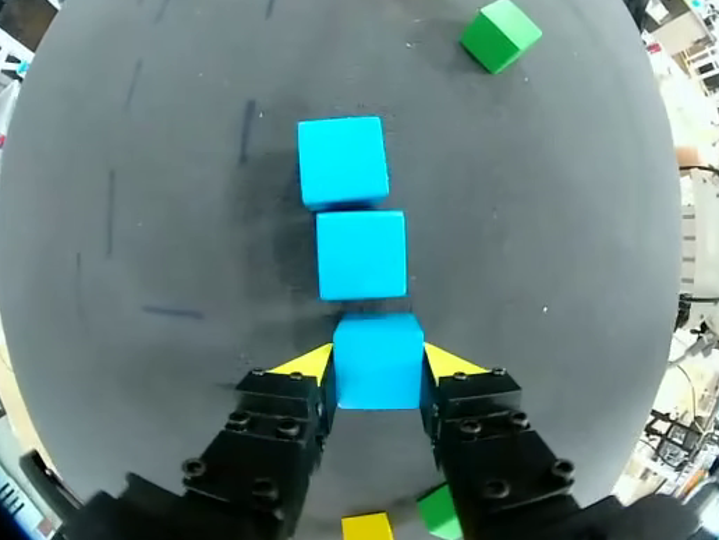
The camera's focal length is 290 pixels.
Range to the green cube at pixel <500, 34>?
(A) 112mm
(B) 28mm
(C) 56mm
(D) 223mm
Answer: (A)
To grasp the blue cube at pixel <343, 168>, what opening width is needed?
(A) 53mm
(B) 16mm
(C) 29mm
Answer: (C)
What's the distance from my viewpoint to the blue cube at pixel <343, 168>?
(A) 68mm
(B) 142mm
(C) 47mm
(D) 98mm
Answer: (D)
